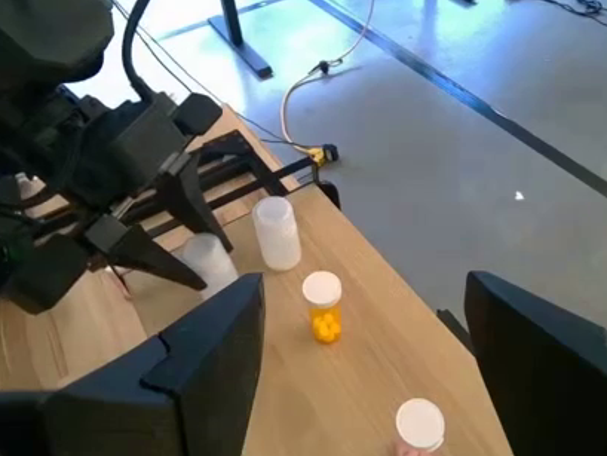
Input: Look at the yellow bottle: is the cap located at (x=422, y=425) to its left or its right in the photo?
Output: right
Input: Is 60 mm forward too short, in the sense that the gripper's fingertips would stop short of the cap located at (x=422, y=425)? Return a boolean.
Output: true
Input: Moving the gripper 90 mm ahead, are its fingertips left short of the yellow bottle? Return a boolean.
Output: true
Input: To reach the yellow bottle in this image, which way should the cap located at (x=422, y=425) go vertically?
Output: up
